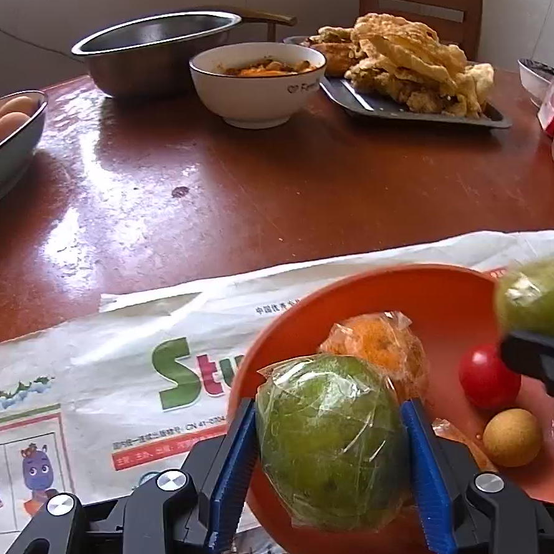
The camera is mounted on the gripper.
Which direction, left or right, must x grow across the image so that the red cherry tomato at (490, 385) gets a smaller x than the green fruit at (334, 443)?
Answer:
left
If this photo were flipped top to bottom, would the red cherry tomato at (490, 385) appear to the left or right of the green fruit at (334, 443)?
Answer:
right
If the camera's view of one object were obstructed by the other after lining them up, which would be doing the obstructing, the green fruit at (334, 443) or the red cherry tomato at (490, 385)?
Answer:
the green fruit
